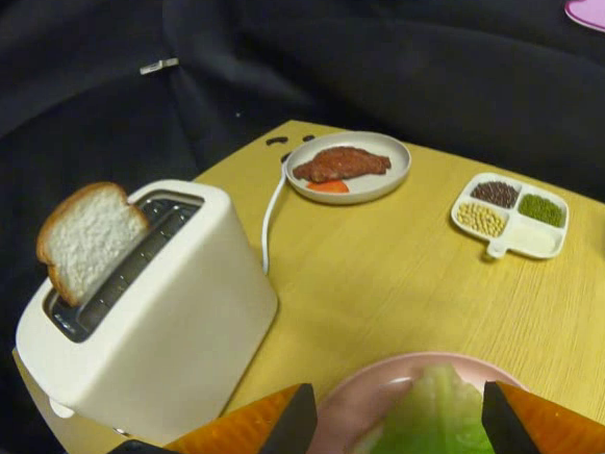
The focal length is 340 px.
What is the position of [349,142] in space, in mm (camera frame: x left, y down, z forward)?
(-82, -188, 639)

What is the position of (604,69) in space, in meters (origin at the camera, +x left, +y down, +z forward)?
(-0.433, -0.313, 0.321)

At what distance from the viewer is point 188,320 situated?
0.754 ft

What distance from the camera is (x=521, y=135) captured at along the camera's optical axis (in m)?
0.50

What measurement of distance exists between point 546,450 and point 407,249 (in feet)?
1.21

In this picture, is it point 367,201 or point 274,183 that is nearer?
point 367,201

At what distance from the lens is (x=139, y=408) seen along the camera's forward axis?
17.8 centimetres

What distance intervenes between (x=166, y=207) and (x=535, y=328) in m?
0.39

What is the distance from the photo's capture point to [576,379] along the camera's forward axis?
0.22 m

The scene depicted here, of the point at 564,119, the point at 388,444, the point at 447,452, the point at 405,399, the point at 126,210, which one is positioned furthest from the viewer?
the point at 564,119

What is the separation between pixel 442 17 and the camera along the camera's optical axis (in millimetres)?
456

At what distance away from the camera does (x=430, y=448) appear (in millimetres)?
188

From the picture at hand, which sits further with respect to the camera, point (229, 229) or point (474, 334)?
point (474, 334)

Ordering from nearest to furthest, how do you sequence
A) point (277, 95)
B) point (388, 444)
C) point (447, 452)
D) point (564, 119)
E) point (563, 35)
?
1. point (447, 452)
2. point (388, 444)
3. point (563, 35)
4. point (564, 119)
5. point (277, 95)

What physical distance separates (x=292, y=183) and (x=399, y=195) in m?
0.17

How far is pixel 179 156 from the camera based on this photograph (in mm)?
999

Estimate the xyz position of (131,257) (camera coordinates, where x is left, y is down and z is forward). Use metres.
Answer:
(0.131, 0.022, 0.234)

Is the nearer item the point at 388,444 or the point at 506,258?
the point at 388,444

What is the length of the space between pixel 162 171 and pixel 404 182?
742mm

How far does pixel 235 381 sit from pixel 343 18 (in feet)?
2.37

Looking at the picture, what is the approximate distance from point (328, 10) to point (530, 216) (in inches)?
24.02

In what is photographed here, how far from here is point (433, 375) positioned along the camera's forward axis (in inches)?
9.57

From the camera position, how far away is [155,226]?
0.863 feet
